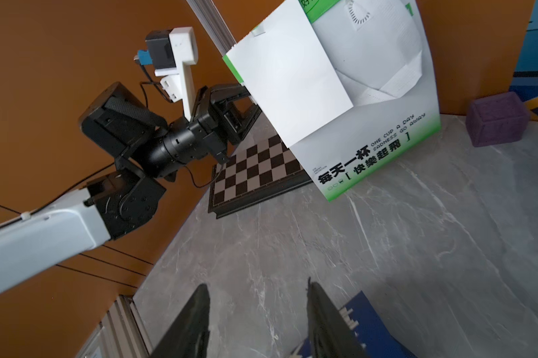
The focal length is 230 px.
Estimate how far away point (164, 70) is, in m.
0.241
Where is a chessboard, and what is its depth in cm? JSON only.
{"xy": [258, 169], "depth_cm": 58.3}
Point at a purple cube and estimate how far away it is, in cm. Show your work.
Pixel: (498, 119)
Edge pixels: (492, 95), (503, 143)
Apparent size = sqrt((503 - 492)^2 + (143 - 95)^2) = 49 px
Physical size: about 7.6 cm
Distance = focal length * physical size / apparent size = 230 * 7.6 / 49 = 35.7 cm
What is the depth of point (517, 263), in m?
0.295
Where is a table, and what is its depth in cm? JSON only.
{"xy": [397, 266], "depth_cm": 35.6}
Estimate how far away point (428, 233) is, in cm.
35.9
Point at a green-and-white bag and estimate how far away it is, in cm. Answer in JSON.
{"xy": [379, 138], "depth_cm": 30.3}
